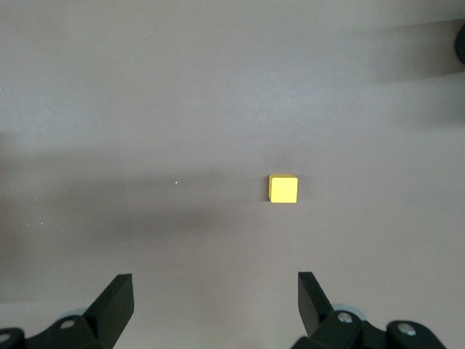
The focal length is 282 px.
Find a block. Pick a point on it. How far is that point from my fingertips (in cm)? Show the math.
Where the fingertips would meet: pixel (216, 277), depth ≈ 16.4 cm
Block: pixel (283, 189), depth ≈ 54.9 cm
Ahead = object depth − fingertip depth = 54.9 − 16.4 = 38.5 cm
Right of the fingertips ≈ 10.7 cm
Down from the fingertips ≈ -3.3 cm
Distance = √(ahead² + right² + down²) = √(38.5² + 10.7² + (-3.3)²) = 40.1 cm
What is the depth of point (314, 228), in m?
0.60
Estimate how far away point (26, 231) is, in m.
0.63
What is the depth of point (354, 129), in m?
0.56
